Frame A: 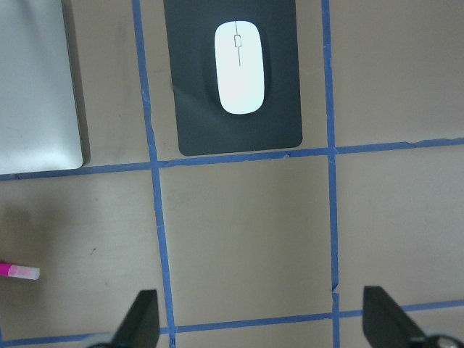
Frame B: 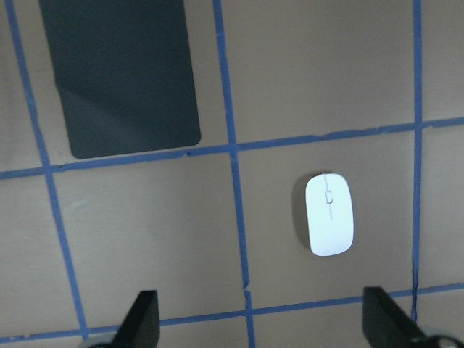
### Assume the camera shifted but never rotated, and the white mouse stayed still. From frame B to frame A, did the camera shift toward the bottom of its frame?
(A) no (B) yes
(B)

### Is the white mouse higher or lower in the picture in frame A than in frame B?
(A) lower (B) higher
(B)

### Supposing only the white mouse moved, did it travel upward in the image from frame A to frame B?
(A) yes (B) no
(B)

